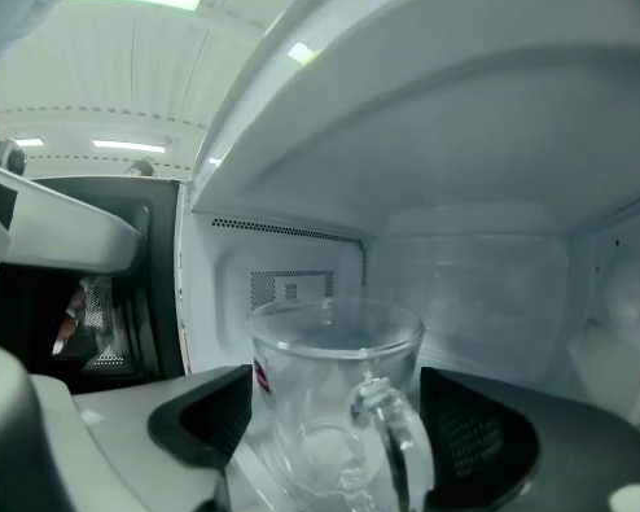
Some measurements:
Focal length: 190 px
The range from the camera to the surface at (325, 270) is 0.290m.
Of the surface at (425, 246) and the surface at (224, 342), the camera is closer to the surface at (224, 342).
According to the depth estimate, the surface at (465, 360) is 0.194m from the camera.
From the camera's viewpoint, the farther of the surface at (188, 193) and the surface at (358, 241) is the surface at (358, 241).
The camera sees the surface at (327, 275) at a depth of 0.295m.
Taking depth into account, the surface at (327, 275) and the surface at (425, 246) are 0.150m apart.
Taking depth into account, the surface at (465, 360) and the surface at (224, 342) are 0.289m apart.
